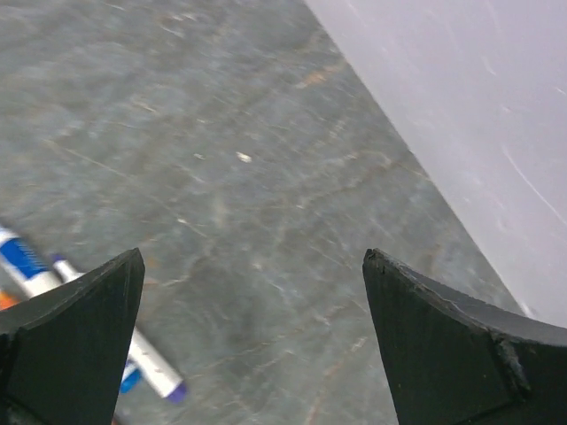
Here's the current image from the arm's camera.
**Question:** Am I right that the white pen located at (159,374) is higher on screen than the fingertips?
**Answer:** no

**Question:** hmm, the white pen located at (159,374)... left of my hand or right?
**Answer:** left

